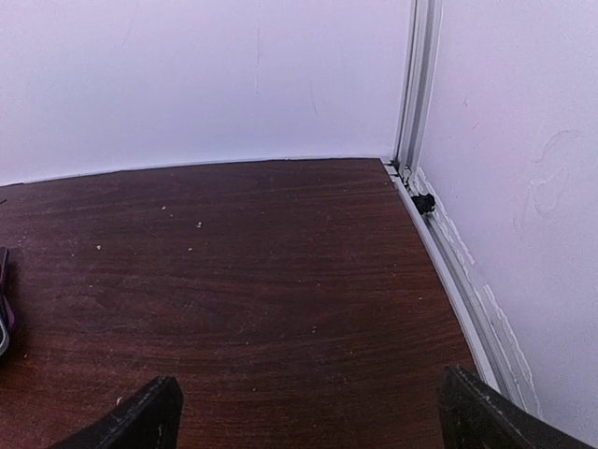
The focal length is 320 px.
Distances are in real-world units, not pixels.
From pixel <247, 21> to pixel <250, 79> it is 7.5 centimetres.
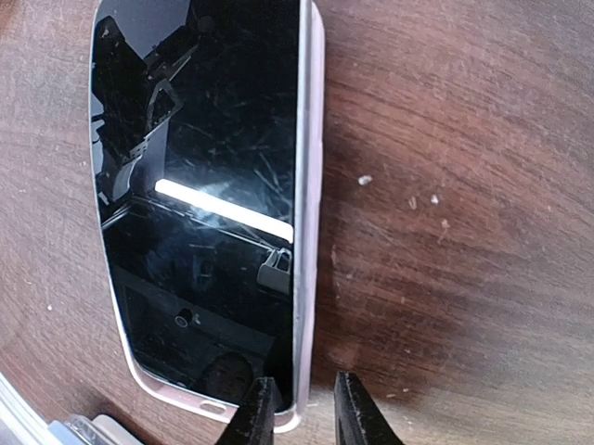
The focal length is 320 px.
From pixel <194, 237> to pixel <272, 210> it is 2.5 centimetres.
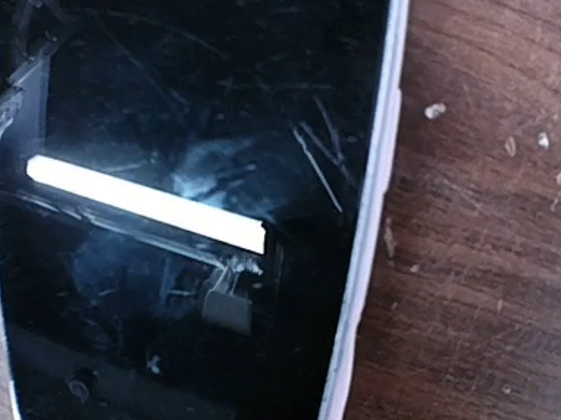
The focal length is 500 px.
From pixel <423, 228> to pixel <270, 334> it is 3.4 centimetres.
